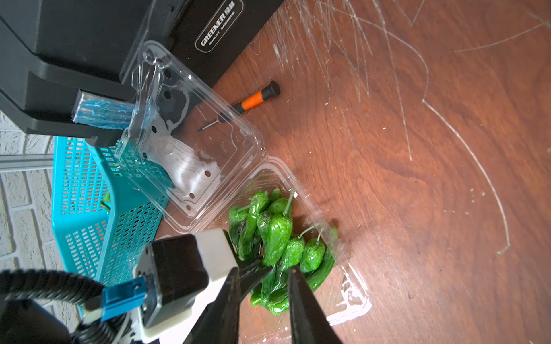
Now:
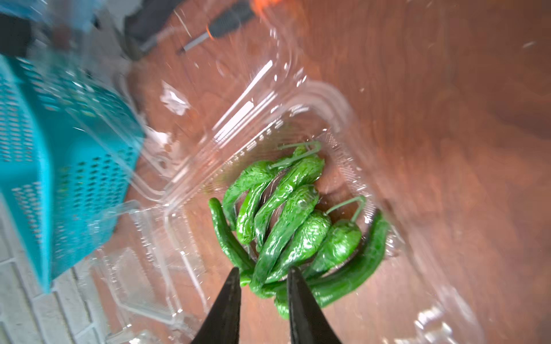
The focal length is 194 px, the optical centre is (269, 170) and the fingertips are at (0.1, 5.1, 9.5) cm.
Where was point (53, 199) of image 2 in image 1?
[111, 239]
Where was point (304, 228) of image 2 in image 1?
[288, 247]
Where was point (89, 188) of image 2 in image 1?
[133, 229]
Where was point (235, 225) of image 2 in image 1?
[238, 248]
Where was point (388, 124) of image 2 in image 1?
[328, 172]
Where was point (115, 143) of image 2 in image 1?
[155, 194]
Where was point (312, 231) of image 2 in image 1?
[294, 249]
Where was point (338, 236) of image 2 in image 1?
[311, 252]
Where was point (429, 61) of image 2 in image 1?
[342, 136]
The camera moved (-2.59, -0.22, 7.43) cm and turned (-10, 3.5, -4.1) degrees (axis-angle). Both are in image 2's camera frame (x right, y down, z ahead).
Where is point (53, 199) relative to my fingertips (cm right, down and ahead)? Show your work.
Same point in image 1: (111, 239)
Lens distortion: small
Corrected for the turn = (111, 239) rotated by (10, -3.5, 4.1) degrees = (94, 194)
Shift in x = 94 - 53 = 41 px
Pixels from centre = 94 - 269 = -175 px
Depth = (focal length · move right - pixels from centre · move ahead) / shift = (194 · (-2.59) - (-175) · 7.43) / 41 = (-502.46 - (-1300.25)) / 41 = 797.79 / 41 = 19.5 cm
Right of the camera = (x - centre x) · depth / focal length = (53 - 269) · 19.5 / 194 = -21.7 cm
Down from the camera = (y - centre y) · depth / focal length = (199 - 170) · 19.5 / 194 = 2.9 cm
Offset = (right, down, depth) - fingertips = (-21.7, 2.9, 19.5) - (0.1, 5.1, 9.5) = (-21.8, -2.2, 10.0) cm
Between the fingers? no
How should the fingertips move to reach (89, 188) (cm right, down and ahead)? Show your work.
Same point in image 1: (133, 229)
Lens distortion: small
Corrected for the turn = (133, 229) rotated by (10, -3.5, 4.1) degrees = (117, 185)
Shift in x = 117 - 89 = 28 px
Pixels from centre = 117 - 269 = -152 px
Depth = (focal length · move right - pixels from centre · move ahead) / shift = (194 · (-2.59) - (-152) · 7.43) / 28 = (-502.46 - (-1129.36)) / 28 = 626.9 / 28 = 22.4 cm
Right of the camera ≈ -20.9 cm
Down from the camera ≈ 1.9 cm
Offset = (right, down, depth) - fingertips = (-20.9, 1.9, 22.4) - (0.1, 5.1, 9.5) = (-21.0, -3.2, 12.9) cm
Between the fingers? no
